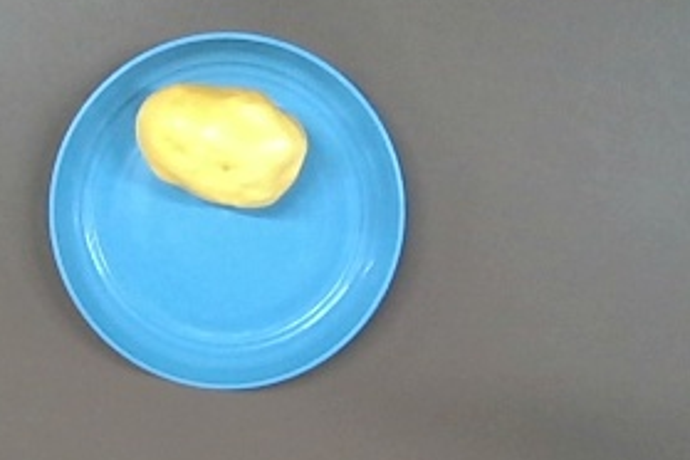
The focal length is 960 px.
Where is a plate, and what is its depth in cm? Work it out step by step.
Location: (211, 295)
Opposite edges: (50, 210), (404, 210)
Apparent span = 404 − 50 = 354 px
True span ≈ 19.8 cm
Depth = focal length × true span / apparent span = 960 × 19.8 / 354 = 53.7 cm
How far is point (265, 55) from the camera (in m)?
0.523
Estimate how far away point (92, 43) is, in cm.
54.1
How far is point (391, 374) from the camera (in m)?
0.570
